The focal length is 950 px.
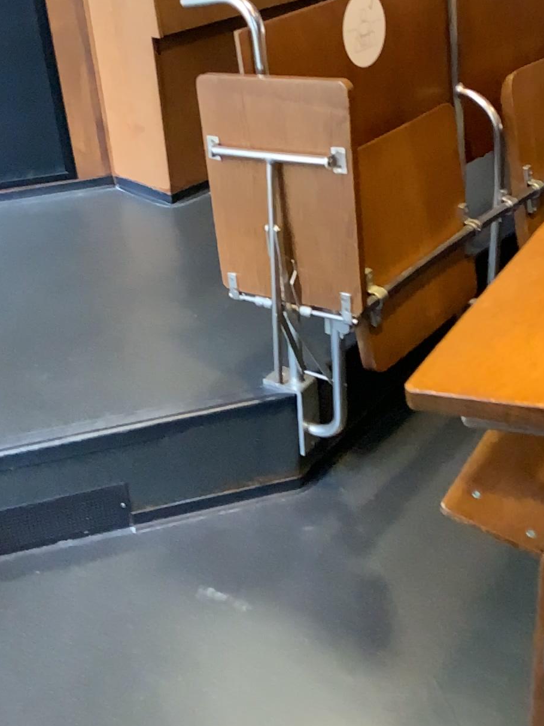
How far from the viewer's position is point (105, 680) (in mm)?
1583

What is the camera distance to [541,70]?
2.26 metres

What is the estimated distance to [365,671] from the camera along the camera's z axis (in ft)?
5.12

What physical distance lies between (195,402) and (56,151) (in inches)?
50.4

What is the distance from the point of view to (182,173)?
2727 mm

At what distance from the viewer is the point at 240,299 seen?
77.9 inches

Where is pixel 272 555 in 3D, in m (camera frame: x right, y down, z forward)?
(0.00, 0.36, 1.81)

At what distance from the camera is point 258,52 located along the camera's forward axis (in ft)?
5.67

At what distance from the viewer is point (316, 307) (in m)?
1.69

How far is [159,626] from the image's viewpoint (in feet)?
5.50

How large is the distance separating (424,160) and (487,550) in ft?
2.53

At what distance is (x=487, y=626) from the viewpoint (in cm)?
162

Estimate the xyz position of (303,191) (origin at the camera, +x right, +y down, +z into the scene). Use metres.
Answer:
(0.05, -0.29, 1.58)

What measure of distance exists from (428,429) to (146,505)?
2.18 ft

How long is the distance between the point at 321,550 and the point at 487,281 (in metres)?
0.62

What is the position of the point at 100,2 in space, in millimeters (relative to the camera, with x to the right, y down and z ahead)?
(-472, -991, 2556)
